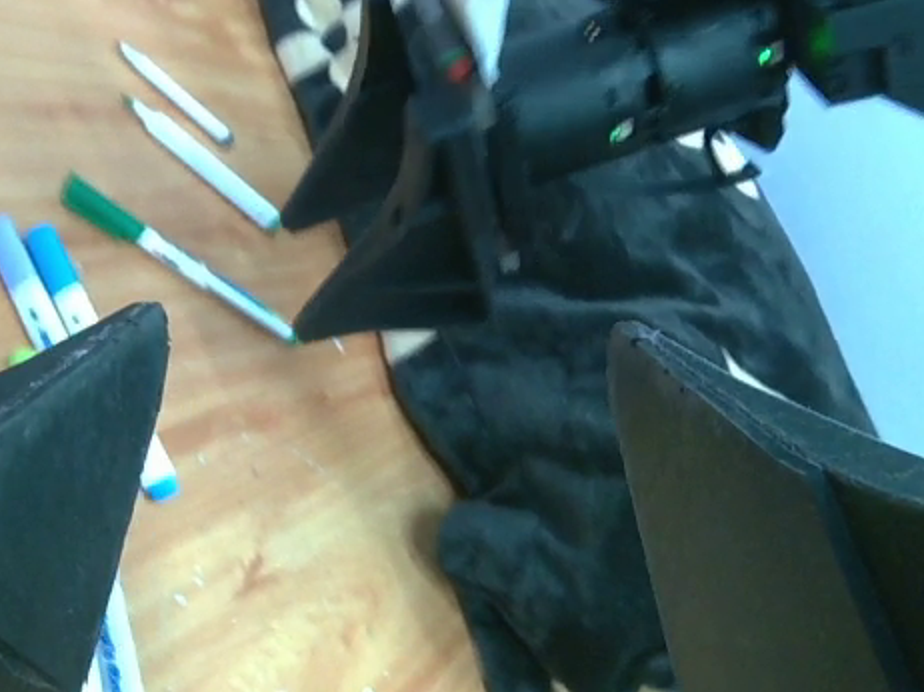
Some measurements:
Q: how far are the fingertips from the slim white marker at <147, 69>?
[A] 13.9in
[B] 53.6in
[C] 34.2in
[D] 21.8in
A
How far to the side of the end effector does the green cap at <81, 197> lie?
[A] 5.6in left
[B] 5.6in right
A
how far forward must the claw go to be level with the green cap at <81, 197>
[A] 6.1in
[B] 1.4in
[C] 2.9in
[D] 0.7in
A
